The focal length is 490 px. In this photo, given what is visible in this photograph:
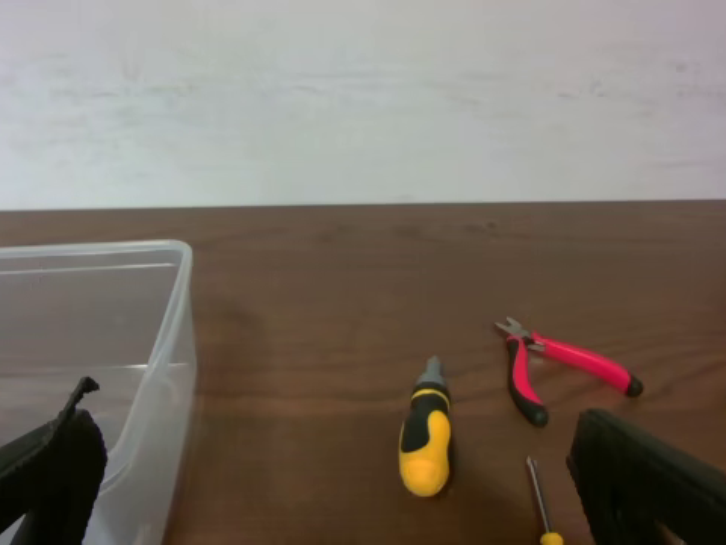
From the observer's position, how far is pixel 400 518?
26.2cm

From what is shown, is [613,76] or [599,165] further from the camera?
[599,165]

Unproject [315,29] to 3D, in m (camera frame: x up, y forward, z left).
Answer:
(0.252, 0.504, 0.050)

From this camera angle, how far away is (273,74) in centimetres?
52.4

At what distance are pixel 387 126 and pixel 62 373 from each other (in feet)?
1.34

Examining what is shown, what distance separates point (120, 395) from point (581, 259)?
43.8cm

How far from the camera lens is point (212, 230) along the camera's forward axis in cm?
54.9

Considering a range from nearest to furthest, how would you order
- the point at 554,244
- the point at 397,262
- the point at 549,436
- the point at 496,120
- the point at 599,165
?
the point at 549,436, the point at 397,262, the point at 554,244, the point at 496,120, the point at 599,165

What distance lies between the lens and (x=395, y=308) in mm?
427

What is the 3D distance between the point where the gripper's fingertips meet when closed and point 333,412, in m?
0.24

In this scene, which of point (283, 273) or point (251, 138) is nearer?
point (283, 273)

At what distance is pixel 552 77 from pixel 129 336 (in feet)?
1.65

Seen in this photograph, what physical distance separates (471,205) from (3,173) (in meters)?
0.57

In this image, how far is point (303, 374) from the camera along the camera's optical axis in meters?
0.35

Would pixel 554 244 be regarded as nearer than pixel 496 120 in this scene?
Yes

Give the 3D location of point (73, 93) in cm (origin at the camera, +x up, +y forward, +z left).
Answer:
(19.7, 51.5, 31.8)

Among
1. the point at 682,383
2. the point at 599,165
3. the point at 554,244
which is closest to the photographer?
the point at 682,383

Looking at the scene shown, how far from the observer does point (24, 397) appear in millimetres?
325

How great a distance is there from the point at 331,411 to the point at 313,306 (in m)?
0.12

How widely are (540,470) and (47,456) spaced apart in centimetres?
27.7

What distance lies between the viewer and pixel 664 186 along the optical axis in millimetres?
632

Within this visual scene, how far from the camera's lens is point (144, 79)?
51.4 cm

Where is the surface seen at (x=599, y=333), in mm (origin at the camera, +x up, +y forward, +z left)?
(-49, 402, -188)

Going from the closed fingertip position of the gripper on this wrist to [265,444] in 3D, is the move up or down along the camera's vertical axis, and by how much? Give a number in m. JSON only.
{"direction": "down", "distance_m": 0.071}

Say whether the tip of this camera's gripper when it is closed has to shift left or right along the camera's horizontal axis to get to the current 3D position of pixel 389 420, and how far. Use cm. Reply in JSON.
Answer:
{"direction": "right", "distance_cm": 2.3}

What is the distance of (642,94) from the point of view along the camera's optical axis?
1.862ft

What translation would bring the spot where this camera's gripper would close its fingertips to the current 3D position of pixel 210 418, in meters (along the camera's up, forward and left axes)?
(-0.061, 0.221, 0.094)
